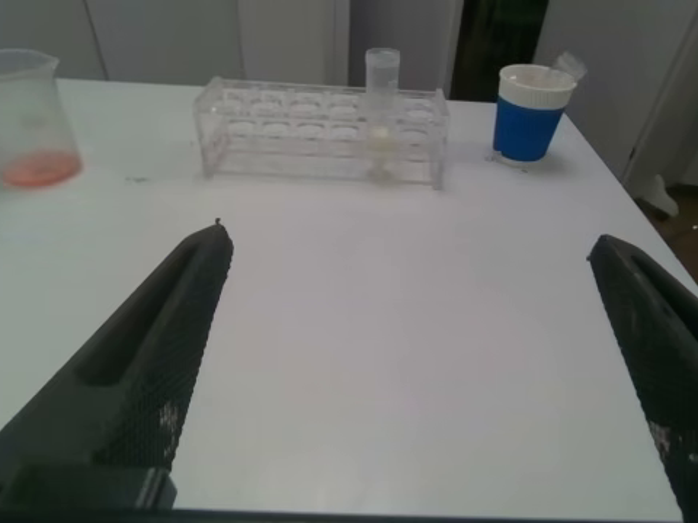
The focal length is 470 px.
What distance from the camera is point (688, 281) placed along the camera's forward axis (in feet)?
1.231

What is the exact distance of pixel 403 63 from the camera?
1.219 metres

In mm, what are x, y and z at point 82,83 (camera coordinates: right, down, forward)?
(-366, -245, 664)

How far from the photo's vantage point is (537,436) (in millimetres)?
268

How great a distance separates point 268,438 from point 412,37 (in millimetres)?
1132

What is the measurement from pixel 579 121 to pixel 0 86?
1543 mm

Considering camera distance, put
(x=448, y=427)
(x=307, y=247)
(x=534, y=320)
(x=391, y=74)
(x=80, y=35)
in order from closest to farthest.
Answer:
1. (x=448, y=427)
2. (x=534, y=320)
3. (x=307, y=247)
4. (x=391, y=74)
5. (x=80, y=35)

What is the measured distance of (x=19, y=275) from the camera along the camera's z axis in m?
0.365

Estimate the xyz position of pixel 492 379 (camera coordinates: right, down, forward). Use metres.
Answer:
(0.092, 0.076, 0.298)

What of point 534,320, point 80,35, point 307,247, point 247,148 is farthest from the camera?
point 80,35

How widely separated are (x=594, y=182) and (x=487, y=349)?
0.282 metres

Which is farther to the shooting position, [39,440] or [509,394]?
[509,394]

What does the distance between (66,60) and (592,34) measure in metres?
1.494

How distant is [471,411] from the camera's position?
0.920 ft

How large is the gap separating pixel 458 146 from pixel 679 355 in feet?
1.620

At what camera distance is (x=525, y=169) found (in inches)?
19.97

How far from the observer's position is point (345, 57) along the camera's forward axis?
1.073 meters

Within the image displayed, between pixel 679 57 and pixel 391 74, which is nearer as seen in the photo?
pixel 391 74

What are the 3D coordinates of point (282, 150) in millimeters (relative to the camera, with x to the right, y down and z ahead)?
(-64, -109, 468)

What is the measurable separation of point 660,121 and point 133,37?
159.8 cm

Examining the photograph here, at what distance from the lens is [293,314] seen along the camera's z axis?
33.8cm

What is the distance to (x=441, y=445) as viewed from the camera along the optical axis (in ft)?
0.867

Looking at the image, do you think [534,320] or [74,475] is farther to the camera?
[534,320]
